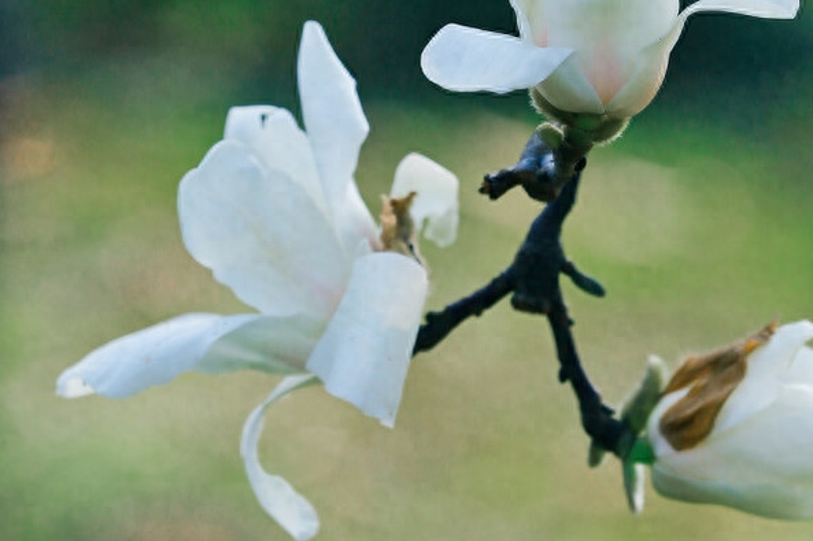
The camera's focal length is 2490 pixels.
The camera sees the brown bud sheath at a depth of 71.6 centimetres.
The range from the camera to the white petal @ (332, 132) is 70.7 centimetres.
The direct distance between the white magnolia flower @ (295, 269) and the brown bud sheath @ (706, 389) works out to 12.4 centimetres.
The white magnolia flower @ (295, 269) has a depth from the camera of 69.8 centimetres.
